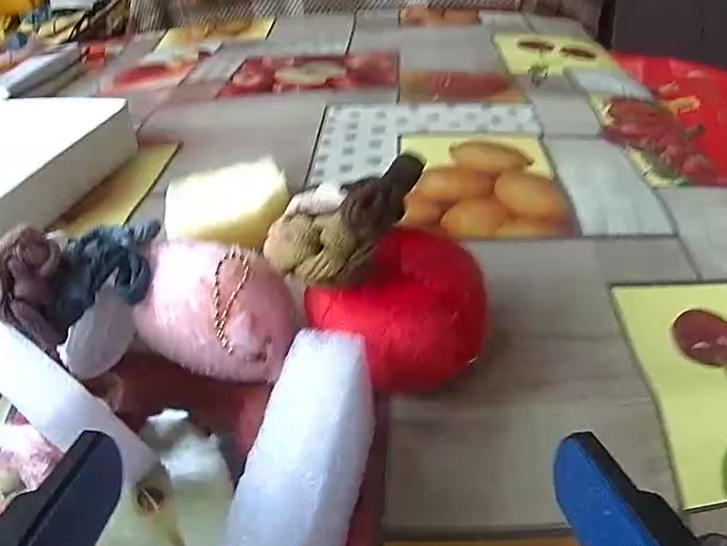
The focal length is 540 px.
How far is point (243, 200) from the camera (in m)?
0.26
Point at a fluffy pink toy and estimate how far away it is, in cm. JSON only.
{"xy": [215, 311], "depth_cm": 16.8}
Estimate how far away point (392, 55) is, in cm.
49.4
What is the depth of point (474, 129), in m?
0.36
